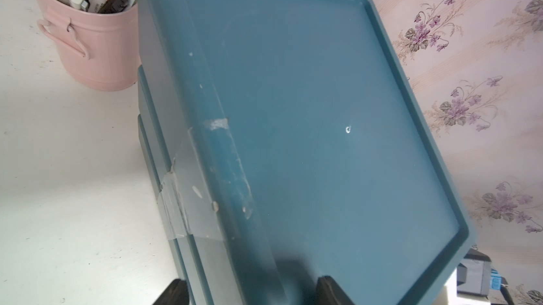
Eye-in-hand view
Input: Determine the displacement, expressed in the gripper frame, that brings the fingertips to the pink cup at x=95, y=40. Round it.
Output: You'd move 15 cm to the left, 9 cm up and 18 cm forward.
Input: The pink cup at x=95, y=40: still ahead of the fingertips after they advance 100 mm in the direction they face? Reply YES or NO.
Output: YES.
